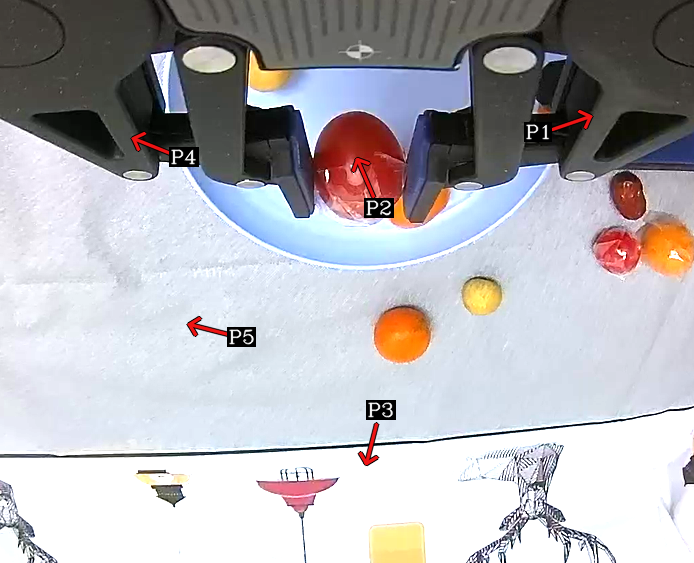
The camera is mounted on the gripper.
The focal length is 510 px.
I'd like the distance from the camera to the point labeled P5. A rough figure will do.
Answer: Approx. 35 cm
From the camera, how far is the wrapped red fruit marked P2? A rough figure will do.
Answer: Approx. 13 cm
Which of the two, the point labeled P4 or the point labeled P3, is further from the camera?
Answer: The point labeled P3
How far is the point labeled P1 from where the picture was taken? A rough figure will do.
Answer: Approx. 7 cm
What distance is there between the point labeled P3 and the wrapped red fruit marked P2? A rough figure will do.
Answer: Approx. 40 cm
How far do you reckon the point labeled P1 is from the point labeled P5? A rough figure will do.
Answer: Approx. 32 cm
